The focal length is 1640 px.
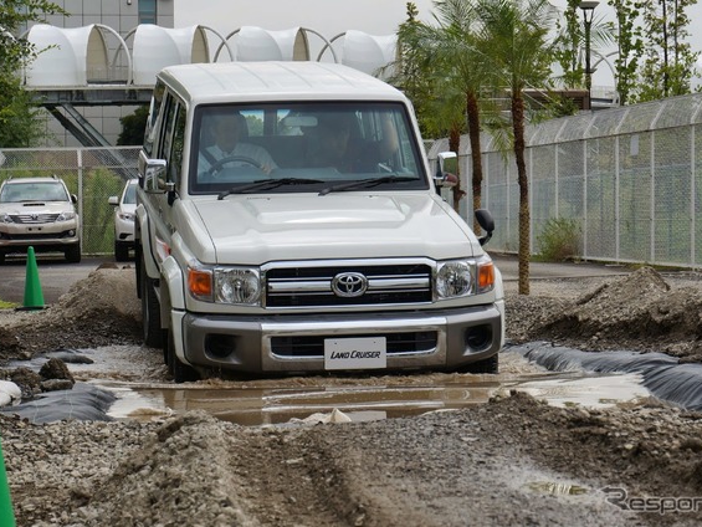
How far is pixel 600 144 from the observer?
3097cm

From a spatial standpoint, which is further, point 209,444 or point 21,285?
point 21,285

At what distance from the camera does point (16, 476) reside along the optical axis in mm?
7385

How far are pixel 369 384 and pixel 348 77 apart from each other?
304 cm

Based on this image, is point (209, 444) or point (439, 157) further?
point (439, 157)

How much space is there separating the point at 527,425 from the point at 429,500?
5.60 feet

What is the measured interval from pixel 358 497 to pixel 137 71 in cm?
7134

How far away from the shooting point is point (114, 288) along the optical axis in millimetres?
17376

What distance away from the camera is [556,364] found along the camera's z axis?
40.4 ft

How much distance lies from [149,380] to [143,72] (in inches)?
2572

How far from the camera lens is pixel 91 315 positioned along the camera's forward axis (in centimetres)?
1631

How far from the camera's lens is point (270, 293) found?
9.98 m

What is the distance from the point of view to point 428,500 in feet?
19.5

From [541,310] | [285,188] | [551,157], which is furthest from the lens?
[551,157]

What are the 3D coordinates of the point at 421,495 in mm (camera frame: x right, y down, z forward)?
(260, 852, 6041)

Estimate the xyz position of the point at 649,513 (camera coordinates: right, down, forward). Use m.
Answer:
(1.04, 0.87, 5.72)

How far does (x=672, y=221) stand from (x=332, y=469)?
21697 mm

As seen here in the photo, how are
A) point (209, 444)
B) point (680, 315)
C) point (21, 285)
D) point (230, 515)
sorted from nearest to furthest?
point (230, 515)
point (209, 444)
point (680, 315)
point (21, 285)

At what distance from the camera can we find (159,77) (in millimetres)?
14410

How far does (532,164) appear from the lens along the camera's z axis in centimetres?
3557

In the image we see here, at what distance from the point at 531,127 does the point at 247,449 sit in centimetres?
2896

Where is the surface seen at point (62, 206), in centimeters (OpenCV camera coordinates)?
(-636, -125, 3632)
